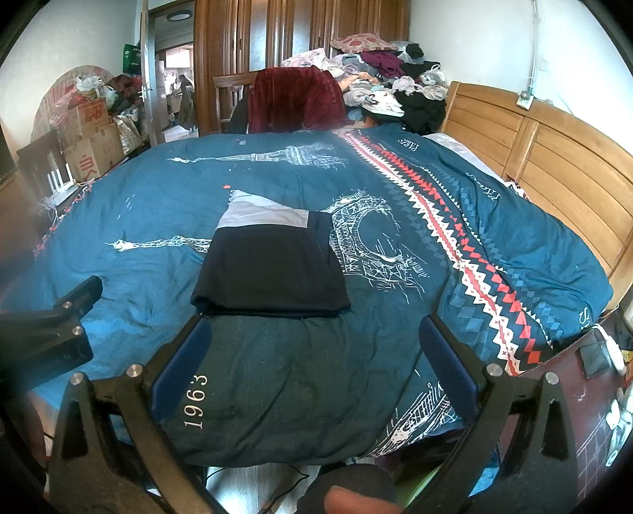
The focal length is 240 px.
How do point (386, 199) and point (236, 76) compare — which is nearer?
point (386, 199)

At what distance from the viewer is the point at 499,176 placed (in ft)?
2.777

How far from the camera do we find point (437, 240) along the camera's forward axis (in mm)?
550

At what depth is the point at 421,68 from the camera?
1276 mm

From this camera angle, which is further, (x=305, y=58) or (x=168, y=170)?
(x=305, y=58)

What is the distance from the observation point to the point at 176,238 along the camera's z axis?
0.524m

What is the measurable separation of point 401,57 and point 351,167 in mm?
1464

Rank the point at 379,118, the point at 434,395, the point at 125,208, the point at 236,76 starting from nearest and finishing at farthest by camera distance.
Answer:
the point at 434,395 → the point at 125,208 → the point at 379,118 → the point at 236,76

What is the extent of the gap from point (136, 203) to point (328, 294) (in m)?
0.683

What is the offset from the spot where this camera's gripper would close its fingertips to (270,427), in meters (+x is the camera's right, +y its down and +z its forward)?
(-0.054, 0.187, 0.117)

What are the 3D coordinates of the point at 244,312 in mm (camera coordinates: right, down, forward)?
(-112, 101, 383)

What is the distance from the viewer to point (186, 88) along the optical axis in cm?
343.4

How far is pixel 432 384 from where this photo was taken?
0.282m

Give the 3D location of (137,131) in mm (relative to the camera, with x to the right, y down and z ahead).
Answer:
(-1737, -1193, 1730)

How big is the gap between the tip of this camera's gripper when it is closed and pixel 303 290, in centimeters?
28.5

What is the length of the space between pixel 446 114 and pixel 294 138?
1.012m

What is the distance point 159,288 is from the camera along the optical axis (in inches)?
15.80

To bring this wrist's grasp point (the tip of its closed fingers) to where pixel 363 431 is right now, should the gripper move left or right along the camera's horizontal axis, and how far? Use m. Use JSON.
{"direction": "right", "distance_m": 0.066}

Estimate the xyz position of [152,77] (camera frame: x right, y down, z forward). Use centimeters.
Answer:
(-162.3, -177.0, 158.5)

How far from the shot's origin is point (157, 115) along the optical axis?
2041mm

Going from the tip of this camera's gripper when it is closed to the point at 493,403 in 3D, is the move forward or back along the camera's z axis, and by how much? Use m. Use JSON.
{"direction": "back", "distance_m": 0.084}

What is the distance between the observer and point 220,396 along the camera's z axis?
27.1cm

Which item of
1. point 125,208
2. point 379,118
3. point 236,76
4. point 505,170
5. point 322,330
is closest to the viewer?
point 322,330

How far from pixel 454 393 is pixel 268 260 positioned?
0.411 m

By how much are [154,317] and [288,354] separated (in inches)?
9.79

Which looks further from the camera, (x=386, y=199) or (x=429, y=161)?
(x=429, y=161)

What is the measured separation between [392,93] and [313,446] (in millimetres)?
1839
